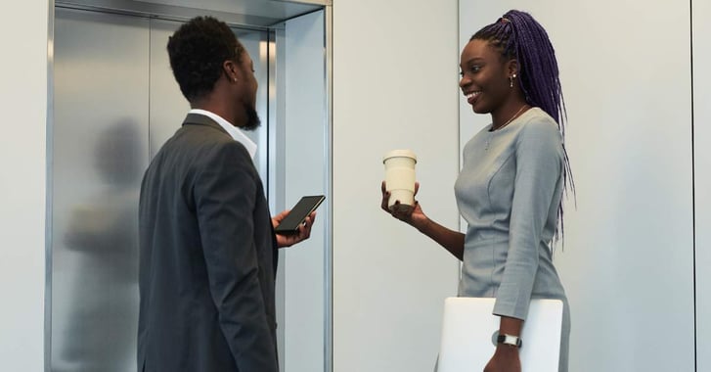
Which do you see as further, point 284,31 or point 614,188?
point 284,31

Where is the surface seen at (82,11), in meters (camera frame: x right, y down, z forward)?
(-1.09, -0.70, 3.59)

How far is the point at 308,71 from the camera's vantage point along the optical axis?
12.7ft

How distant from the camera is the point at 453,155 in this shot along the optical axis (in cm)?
401

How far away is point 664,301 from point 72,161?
2.27 meters

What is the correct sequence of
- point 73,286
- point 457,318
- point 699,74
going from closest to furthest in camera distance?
point 457,318 → point 699,74 → point 73,286

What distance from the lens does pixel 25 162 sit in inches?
124

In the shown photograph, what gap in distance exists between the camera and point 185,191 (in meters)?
1.93

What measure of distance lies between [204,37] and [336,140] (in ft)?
5.68

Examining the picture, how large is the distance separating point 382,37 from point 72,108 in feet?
4.33

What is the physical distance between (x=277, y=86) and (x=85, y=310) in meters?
1.28

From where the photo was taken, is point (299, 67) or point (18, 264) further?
point (299, 67)

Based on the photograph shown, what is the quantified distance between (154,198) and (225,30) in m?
0.42

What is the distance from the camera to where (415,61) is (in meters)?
3.95

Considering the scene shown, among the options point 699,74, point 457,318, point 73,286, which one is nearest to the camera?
point 457,318

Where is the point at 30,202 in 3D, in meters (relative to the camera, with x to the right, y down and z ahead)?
(-1.13, 0.06, 3.13)

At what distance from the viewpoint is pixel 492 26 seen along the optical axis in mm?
2422

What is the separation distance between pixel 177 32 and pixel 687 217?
1.72m

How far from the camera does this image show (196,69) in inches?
81.0

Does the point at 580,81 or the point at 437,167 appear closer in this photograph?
the point at 580,81

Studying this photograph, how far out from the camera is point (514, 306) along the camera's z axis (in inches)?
82.4

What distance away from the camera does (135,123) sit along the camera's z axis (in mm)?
3713

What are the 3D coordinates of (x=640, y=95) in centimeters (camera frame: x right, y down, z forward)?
(96, -31, 304)
